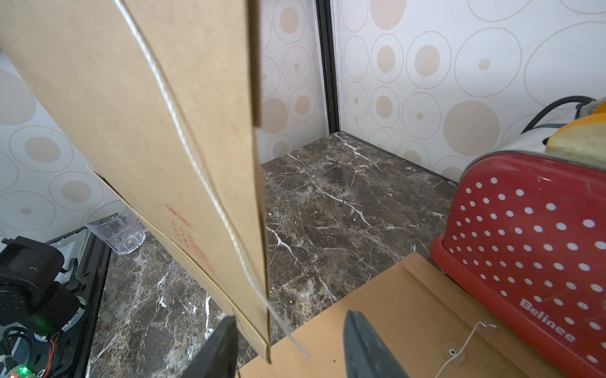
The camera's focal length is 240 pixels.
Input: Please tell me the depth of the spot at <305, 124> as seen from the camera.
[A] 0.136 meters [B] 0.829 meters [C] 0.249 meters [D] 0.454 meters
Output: [B] 0.829 meters
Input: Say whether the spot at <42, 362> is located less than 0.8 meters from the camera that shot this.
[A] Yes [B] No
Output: [A] Yes
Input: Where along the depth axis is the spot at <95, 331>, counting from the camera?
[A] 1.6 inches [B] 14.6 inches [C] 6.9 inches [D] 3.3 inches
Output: [B] 14.6 inches
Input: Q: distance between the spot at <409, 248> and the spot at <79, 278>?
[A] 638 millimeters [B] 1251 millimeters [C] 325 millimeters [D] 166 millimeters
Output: [A] 638 millimeters
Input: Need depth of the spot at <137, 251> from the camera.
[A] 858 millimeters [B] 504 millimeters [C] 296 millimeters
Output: [B] 504 millimeters
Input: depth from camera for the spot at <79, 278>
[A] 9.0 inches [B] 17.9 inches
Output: [B] 17.9 inches
